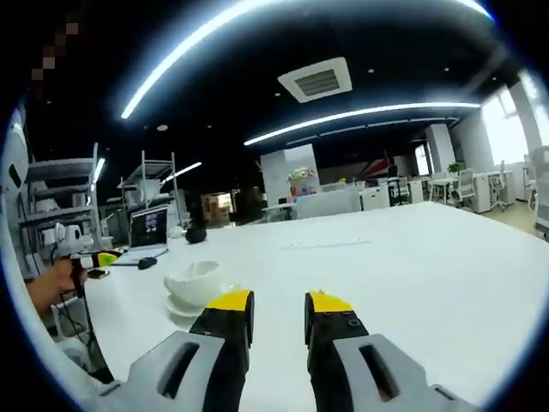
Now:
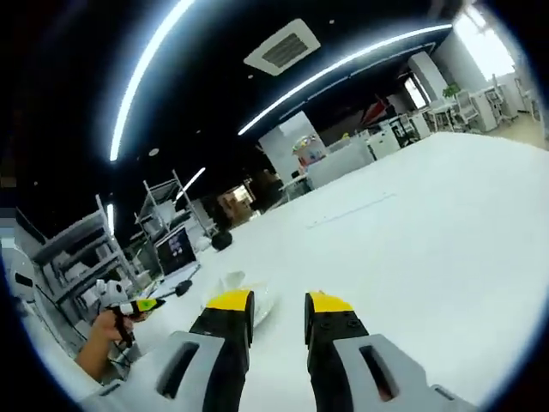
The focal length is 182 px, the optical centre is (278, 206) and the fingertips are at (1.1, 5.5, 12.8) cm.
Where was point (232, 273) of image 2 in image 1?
[205, 262]
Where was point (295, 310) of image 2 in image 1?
[266, 318]
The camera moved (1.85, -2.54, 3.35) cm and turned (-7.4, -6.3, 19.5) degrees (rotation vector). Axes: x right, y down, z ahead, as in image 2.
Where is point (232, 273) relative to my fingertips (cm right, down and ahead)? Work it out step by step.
Match in image 1: (205, 262)
Lens distortion: too large to triangulate
Depth ≈ 31.3 cm
Right of the camera ≈ -8.5 cm
Down from the camera ≈ 12.3 cm
From the fingertips = (right, down, depth) - fingertips = (-8.5, 12.3, 31.3) - (1.1, 5.5, 12.8) = (-9.6, 6.8, 18.5) cm
If I closed now, would that point be between the fingertips? no
